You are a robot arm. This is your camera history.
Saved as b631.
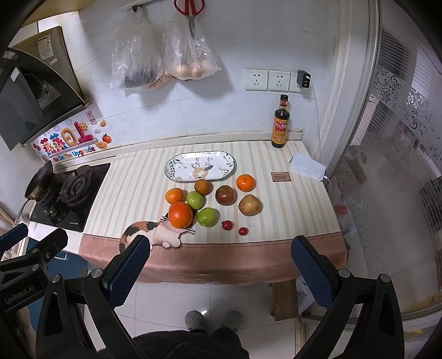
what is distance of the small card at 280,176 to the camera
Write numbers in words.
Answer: six hundred thirty-five millimetres
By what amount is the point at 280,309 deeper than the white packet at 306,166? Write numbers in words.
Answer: one hundred sixty-one millimetres
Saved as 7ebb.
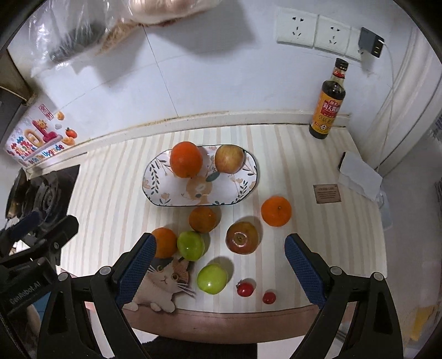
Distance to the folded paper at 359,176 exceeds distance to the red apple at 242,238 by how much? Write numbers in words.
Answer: fifty millimetres
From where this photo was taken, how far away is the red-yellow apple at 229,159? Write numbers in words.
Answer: three hundred fifty-six millimetres
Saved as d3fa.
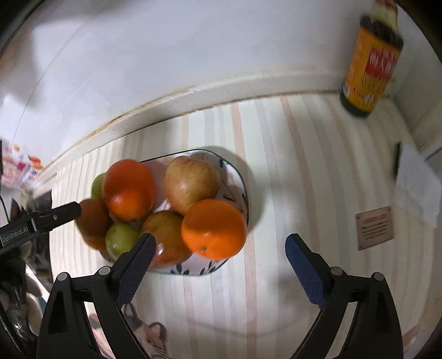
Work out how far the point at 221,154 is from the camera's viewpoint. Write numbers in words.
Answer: two hundred forty millimetres
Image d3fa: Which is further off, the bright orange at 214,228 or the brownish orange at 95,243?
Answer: the brownish orange
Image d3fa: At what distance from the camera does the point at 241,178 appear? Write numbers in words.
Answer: one hundred ninety-two millimetres
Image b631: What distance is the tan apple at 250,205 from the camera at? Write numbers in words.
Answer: five hundred thirteen millimetres
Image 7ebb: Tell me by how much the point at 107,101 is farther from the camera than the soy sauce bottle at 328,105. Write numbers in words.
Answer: fifty millimetres
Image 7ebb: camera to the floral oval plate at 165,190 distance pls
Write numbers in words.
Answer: four hundred six millimetres
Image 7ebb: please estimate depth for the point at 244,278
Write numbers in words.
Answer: three hundred nine millimetres
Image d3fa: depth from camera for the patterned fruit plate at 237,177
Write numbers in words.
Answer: one hundred ninety-five millimetres
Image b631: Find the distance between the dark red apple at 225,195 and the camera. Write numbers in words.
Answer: five hundred forty-seven millimetres
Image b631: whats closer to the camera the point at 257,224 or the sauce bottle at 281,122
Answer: the point at 257,224
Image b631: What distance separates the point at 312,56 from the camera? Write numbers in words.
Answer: four hundred thirty-six millimetres
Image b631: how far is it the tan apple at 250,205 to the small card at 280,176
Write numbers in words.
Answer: two hundred twelve millimetres
